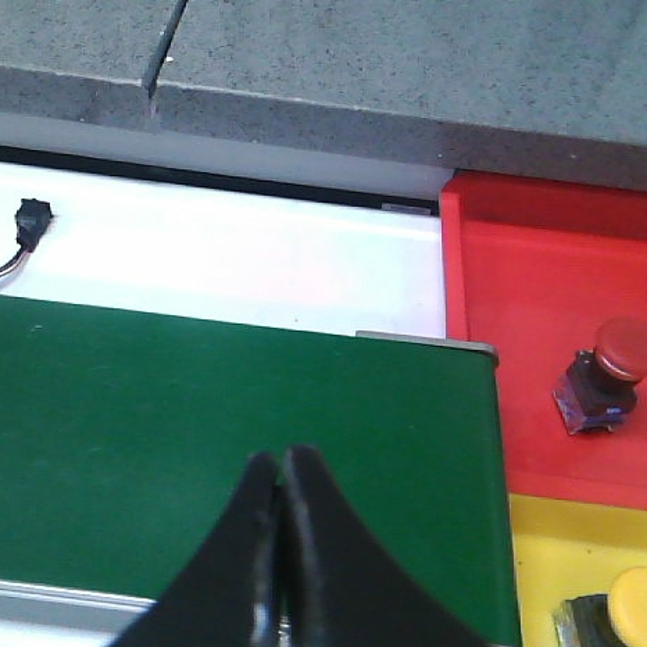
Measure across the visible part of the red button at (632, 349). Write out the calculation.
Physical size ≈ 3.6 cm
Opposite edges: (632, 318), (632, 381)
Apparent size = 381 - 318 = 63 px
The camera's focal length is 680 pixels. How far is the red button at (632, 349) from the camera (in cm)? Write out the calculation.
Distance from the camera = focal length × physical size / apparent size = 680 × 3.6 / 63 = 38.9 cm
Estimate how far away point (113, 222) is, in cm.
51.0
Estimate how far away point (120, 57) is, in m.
0.473
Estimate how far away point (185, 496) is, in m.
0.317
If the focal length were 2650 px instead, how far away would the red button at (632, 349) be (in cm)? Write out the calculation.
Distance from the camera = focal length × physical size / apparent size = 2650 × 3.6 / 63 = 151.4 cm
